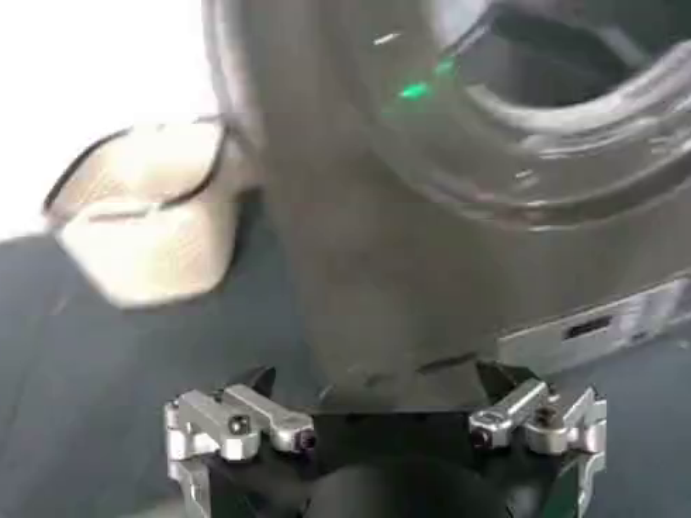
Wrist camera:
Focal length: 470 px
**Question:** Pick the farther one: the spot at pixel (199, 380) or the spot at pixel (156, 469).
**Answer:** the spot at pixel (199, 380)

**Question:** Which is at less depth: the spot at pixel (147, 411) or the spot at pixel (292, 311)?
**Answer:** the spot at pixel (147, 411)

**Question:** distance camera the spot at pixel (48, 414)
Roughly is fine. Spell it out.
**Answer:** twenty-three inches

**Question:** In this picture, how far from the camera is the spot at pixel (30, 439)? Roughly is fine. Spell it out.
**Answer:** twenty-two inches

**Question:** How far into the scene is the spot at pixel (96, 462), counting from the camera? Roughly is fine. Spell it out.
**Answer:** twenty inches

